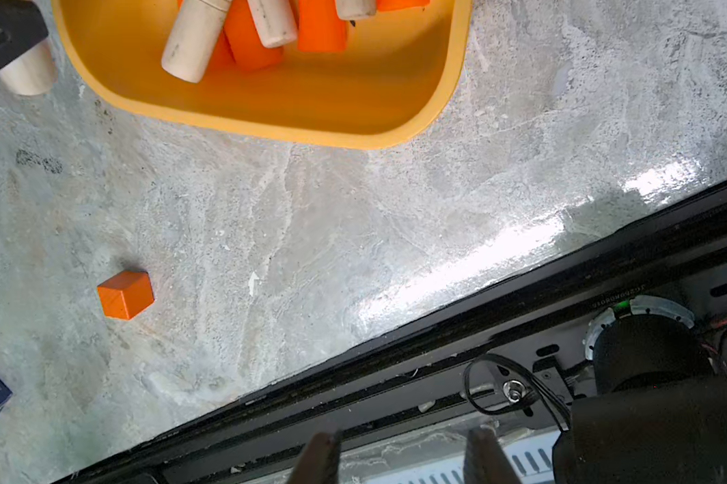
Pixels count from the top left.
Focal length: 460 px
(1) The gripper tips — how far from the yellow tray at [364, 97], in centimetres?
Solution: 21.2
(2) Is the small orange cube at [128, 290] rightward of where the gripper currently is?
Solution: No
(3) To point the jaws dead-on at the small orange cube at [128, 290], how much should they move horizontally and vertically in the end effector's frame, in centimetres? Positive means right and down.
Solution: (-23.4, 16.2)
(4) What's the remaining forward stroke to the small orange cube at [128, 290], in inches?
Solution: 10.2
